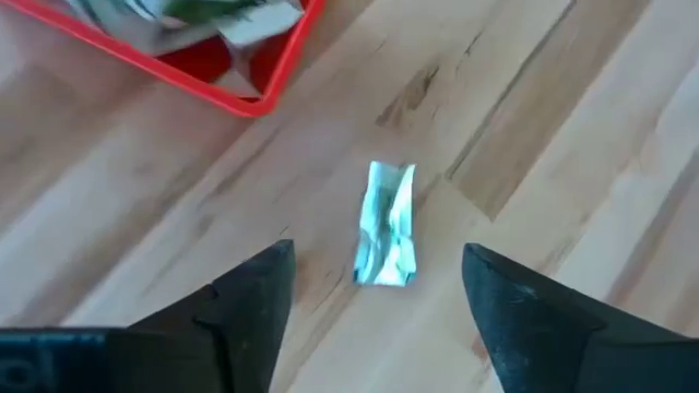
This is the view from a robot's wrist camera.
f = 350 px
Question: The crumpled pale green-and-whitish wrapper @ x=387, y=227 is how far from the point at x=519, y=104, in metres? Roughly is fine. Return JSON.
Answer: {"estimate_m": 0.12}

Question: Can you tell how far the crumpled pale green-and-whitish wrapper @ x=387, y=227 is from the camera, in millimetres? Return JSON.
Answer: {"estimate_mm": 185}

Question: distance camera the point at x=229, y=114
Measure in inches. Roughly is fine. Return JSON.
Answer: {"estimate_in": 7}

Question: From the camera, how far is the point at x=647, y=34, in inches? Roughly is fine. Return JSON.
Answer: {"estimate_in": 10}

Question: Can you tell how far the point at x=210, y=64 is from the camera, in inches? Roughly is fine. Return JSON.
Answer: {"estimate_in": 6}

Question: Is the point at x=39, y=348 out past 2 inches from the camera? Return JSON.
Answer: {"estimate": false}

